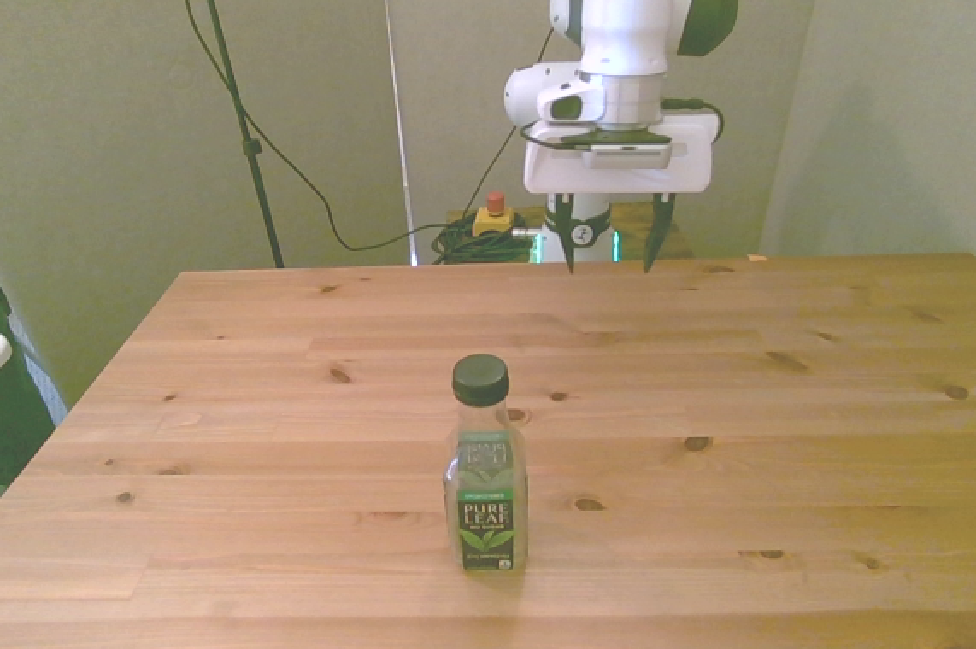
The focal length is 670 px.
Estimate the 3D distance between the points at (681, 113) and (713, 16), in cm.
10.4
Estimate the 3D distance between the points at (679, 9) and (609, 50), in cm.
11.3
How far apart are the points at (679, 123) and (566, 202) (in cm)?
14.0
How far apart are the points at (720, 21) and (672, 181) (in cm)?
17.0
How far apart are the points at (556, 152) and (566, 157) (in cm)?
1.2
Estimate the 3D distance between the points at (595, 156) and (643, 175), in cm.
5.5
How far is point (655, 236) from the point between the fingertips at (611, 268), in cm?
6.4
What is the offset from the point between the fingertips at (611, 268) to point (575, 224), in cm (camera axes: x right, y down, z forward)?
-4.7, -4.7, -3.4
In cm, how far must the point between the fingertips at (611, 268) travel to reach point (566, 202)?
10.2
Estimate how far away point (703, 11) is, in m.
0.69
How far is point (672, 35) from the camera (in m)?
0.70
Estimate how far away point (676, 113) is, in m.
0.69
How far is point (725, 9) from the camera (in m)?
0.69
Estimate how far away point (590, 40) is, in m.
0.65
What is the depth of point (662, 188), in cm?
71.5
